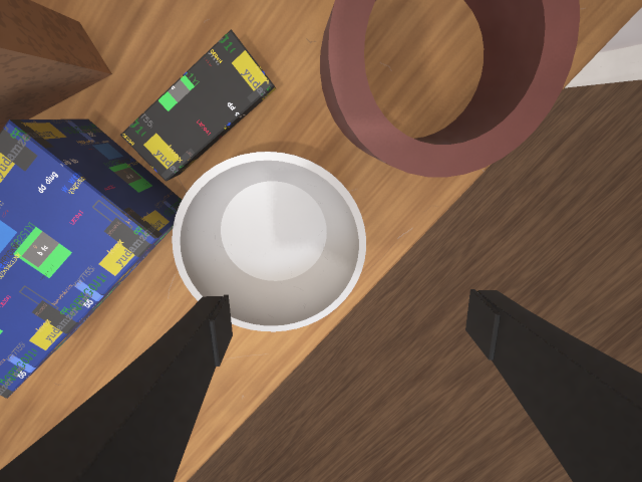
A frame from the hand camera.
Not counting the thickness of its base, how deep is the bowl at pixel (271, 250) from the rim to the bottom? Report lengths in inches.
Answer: 1.1
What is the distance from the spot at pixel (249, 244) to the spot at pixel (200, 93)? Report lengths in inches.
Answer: 3.4
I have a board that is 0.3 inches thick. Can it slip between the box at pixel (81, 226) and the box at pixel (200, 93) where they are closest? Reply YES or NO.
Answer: YES.
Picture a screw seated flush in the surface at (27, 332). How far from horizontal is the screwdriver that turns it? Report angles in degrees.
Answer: 90
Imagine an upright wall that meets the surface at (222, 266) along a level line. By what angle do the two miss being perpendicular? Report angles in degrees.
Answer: 46
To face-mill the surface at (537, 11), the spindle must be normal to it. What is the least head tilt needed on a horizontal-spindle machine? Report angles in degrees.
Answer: 0
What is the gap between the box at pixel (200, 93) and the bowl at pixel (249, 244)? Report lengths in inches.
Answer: 0.5
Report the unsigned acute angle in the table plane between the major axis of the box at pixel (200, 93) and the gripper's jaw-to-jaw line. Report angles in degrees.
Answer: 37
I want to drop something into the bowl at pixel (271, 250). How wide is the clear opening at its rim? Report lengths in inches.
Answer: 3.7
